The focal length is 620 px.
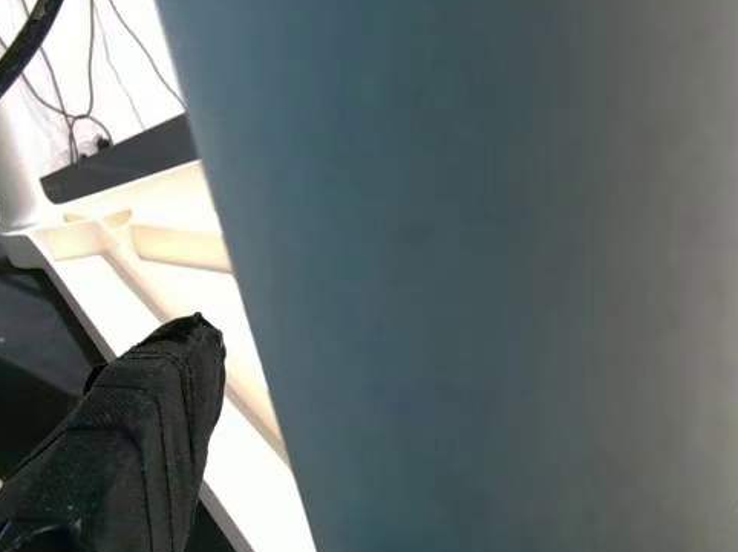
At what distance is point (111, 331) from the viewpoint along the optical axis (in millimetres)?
393

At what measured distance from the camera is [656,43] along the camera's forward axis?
50 millimetres

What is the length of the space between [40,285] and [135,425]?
0.478 m

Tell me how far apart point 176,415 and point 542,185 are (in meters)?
0.055

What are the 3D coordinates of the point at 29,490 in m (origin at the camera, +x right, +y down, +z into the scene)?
(-0.034, 0.022, 0.062)

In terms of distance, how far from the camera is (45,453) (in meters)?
0.068

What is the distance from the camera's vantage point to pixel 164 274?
44.7 cm

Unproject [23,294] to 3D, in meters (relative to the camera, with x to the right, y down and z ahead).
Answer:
(-0.268, 0.014, 0.475)

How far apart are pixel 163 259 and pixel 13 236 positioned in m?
0.137

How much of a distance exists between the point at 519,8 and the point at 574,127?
1.1 centimetres

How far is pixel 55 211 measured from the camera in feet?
1.767

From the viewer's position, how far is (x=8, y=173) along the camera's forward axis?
0.516 metres

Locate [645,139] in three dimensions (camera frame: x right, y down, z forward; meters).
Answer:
(0.024, -0.012, 0.053)

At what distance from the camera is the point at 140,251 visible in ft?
1.572

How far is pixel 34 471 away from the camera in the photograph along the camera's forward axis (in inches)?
2.55

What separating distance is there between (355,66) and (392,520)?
43 millimetres

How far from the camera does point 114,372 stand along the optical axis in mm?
79

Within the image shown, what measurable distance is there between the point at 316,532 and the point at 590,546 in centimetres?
2.8
